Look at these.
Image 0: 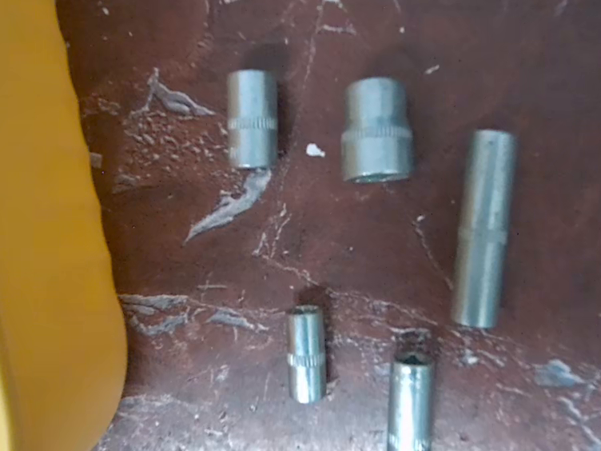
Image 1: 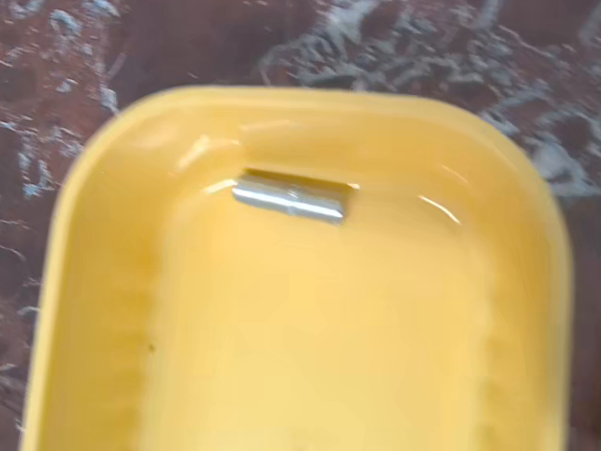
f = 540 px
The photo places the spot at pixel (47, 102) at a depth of 266 mm.
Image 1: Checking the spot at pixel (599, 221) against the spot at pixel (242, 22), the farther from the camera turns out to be the spot at pixel (242, 22).
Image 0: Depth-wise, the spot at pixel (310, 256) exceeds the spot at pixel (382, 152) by 24 mm.
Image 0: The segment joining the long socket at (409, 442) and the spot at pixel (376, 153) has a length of 73 mm.
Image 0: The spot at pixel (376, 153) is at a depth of 135 mm.
